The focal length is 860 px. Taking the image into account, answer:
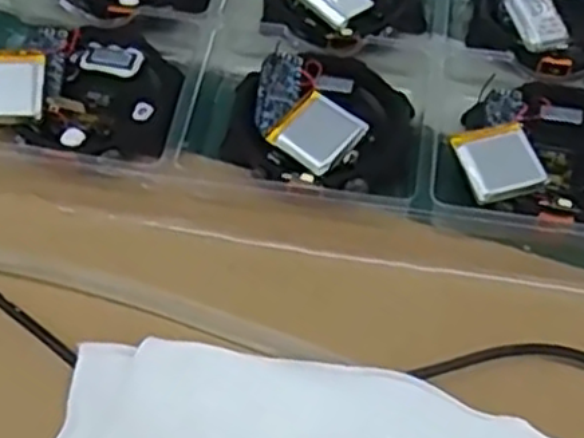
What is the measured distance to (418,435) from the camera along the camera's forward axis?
205mm

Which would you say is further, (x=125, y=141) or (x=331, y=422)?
(x=125, y=141)

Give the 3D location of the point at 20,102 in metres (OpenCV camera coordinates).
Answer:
(-0.078, -0.034, 0.249)

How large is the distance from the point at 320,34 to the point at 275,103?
35 millimetres

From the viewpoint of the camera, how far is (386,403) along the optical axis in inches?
8.24

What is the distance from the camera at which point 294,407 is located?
0.687ft

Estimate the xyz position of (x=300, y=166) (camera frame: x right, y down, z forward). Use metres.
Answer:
(0.002, -0.015, 0.241)

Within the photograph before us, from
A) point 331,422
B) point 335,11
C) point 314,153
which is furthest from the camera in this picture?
point 335,11

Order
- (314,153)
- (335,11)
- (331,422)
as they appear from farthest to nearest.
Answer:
(335,11) → (314,153) → (331,422)

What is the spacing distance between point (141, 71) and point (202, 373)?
0.349 feet

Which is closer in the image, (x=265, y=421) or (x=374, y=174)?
(x=265, y=421)

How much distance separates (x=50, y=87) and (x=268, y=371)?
11.2cm

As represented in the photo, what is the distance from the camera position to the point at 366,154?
25.1cm

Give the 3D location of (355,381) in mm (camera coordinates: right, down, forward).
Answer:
(16, 40, 213)

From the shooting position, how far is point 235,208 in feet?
0.80

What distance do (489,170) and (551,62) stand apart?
5.5 cm

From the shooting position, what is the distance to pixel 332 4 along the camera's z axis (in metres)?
0.27

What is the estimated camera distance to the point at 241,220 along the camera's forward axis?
0.803 feet

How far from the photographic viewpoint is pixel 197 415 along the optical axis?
0.21 m

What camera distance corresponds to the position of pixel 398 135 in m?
0.26

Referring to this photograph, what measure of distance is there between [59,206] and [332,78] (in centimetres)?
9.0

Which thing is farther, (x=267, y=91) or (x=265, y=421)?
(x=267, y=91)
